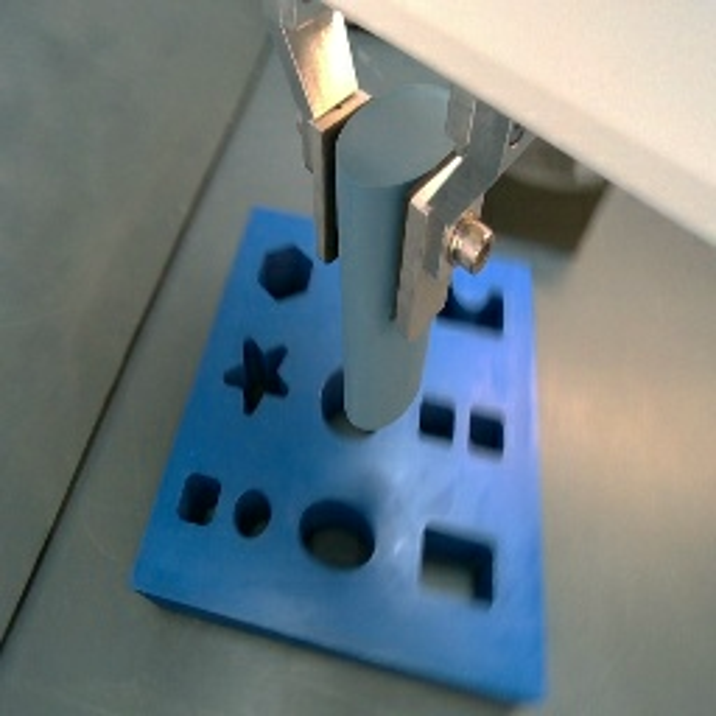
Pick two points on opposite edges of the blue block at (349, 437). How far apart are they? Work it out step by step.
Actual size: about 22.3 cm
Edges: (195, 394), (537, 490)
Apparent size = sqrt((537 - 195)^2 + (490 - 394)^2) = 355 px
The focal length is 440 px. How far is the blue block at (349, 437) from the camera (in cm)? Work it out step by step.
Distance from the camera = focal length * actual size / apparent size = 440 * 22.3 / 355 = 27.6 cm
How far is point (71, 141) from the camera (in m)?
0.334
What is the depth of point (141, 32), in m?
0.393
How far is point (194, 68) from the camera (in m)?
0.441
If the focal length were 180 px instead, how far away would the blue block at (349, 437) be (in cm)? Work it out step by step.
Distance from the camera = focal length * actual size / apparent size = 180 * 22.3 / 355 = 11.3 cm
